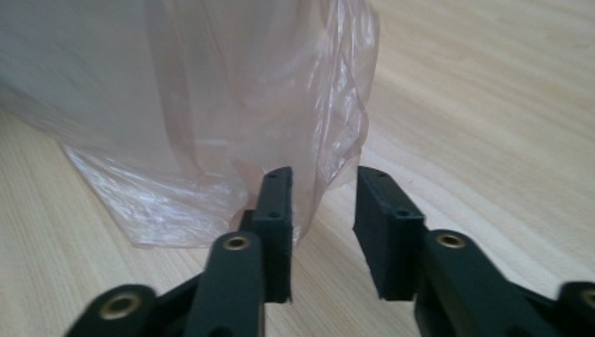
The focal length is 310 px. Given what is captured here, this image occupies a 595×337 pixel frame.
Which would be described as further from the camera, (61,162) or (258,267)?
(61,162)

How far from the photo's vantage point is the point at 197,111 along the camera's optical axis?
9.09 inches

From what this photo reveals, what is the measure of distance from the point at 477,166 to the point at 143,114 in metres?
0.23

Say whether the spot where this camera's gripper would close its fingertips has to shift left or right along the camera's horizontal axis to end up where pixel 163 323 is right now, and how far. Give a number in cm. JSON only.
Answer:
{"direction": "left", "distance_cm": 3.5}

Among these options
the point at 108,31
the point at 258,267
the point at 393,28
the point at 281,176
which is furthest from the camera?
the point at 393,28

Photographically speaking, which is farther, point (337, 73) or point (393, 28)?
point (393, 28)

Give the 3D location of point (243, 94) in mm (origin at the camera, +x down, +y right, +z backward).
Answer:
(-57, -41, -236)

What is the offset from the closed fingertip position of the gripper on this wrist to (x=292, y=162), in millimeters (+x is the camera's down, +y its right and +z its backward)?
(-10, -12, -87)

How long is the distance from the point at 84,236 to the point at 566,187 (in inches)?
11.26

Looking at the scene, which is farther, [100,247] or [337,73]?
[337,73]

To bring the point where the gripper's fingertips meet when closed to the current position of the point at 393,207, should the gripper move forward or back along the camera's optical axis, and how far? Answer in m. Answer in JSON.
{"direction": "back", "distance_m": 0.035}

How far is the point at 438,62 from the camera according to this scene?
0.762ft

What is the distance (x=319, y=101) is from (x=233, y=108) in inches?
2.53

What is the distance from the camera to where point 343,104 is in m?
0.22

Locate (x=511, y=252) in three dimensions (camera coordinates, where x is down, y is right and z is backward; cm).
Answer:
(4.3, 11.0, -15.5)

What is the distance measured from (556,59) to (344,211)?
19.6 centimetres

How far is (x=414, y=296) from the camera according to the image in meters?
0.08

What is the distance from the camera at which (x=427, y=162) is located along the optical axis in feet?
0.62

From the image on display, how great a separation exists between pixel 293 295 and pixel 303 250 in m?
0.02

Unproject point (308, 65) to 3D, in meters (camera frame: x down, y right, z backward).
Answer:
(-0.083, 0.009, -0.245)

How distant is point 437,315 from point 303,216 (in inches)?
4.60

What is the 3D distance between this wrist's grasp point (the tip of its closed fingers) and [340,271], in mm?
69

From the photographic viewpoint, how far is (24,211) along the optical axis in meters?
0.21

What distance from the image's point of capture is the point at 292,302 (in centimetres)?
15.5

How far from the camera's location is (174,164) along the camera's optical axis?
209 mm

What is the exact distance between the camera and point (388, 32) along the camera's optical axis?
0.26 metres

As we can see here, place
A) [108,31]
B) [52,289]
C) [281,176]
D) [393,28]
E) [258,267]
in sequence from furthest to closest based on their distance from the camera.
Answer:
[393,28], [108,31], [52,289], [281,176], [258,267]
